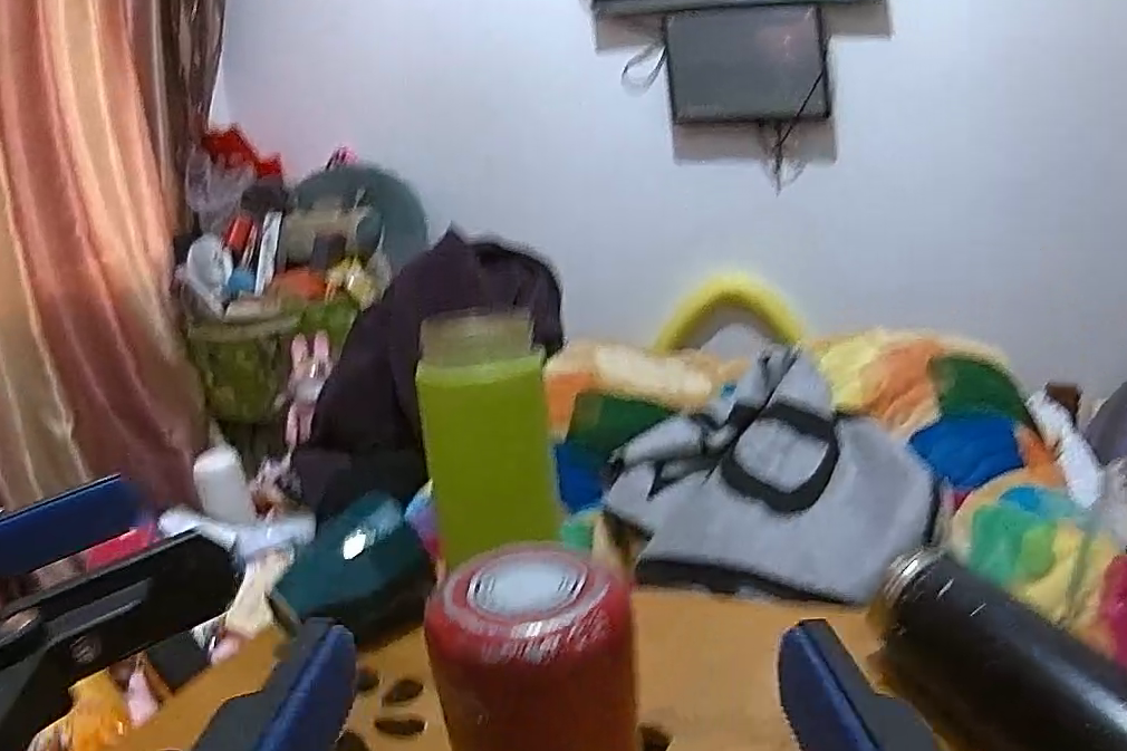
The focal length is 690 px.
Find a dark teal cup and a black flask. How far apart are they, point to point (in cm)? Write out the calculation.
Dark teal cup: pixel (354, 570), depth ≈ 37.3 cm
Black flask: pixel (1046, 699), depth ≈ 21.3 cm
Offset in the image plane ≈ 31.1 cm
Depth offset = 37.3 − 21.3 = 16.0 cm
Distance = √(offset in the image plane² + depth offset²) = √(31.1² + 16.0²) = 35.0 cm
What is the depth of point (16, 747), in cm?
7.7
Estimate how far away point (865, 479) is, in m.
0.58
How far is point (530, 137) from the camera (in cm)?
177.0
